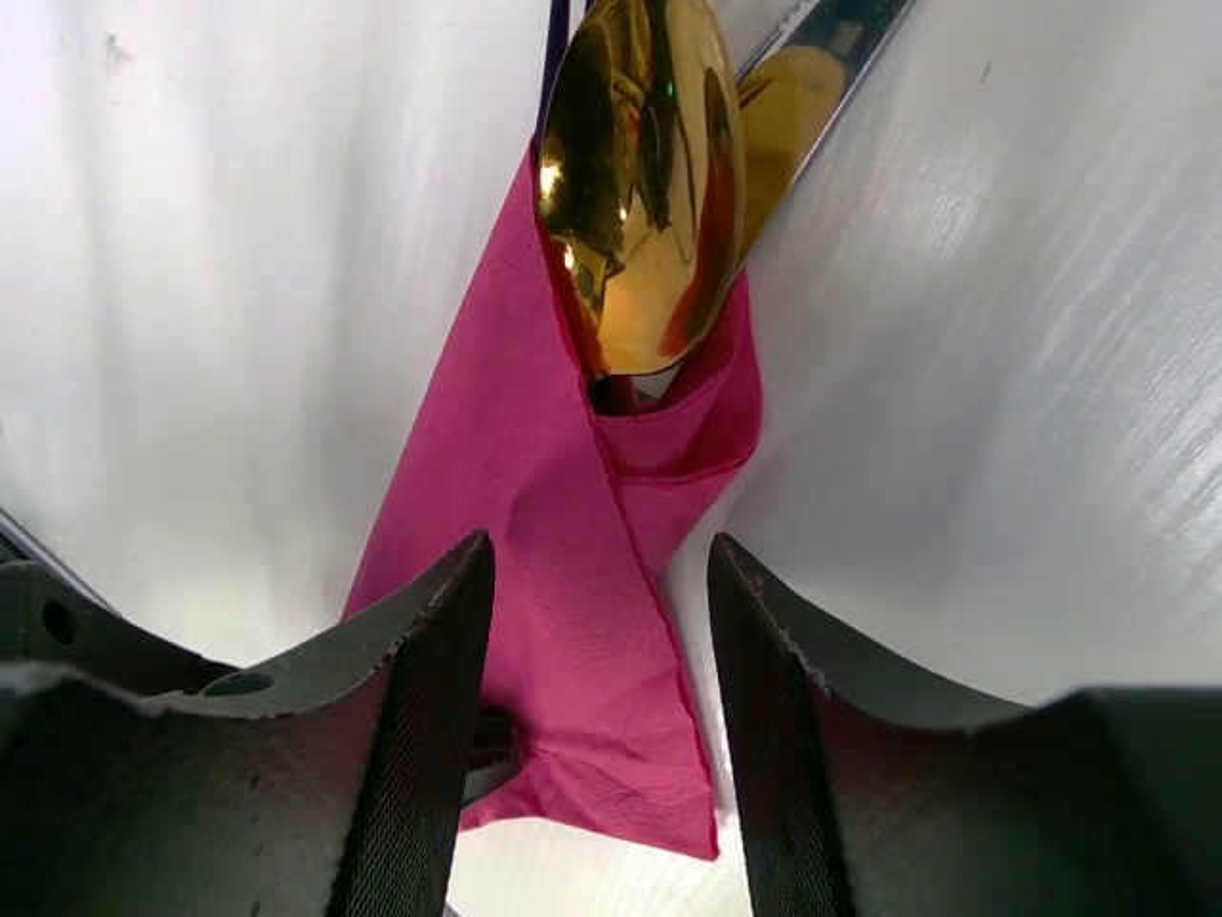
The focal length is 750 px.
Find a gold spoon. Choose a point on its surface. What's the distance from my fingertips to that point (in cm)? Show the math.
Where the fingertips would meet: at (599, 548), depth: about 14.9 cm
Gold spoon: at (640, 191), depth: about 10.7 cm
Forward = object depth - fingertip depth = 10.7 - 14.9 = -4.2 cm
Right of the fingertips: about 0.7 cm
Down from the fingertips: about -5.6 cm
Distance = sqrt(forward^2 + right^2 + down^2) = sqrt((-4.2)^2 + 0.7^2 + (-5.6)^2) = 7.0 cm
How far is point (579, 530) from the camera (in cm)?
15.4
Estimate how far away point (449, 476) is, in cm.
16.4
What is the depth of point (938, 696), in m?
0.071
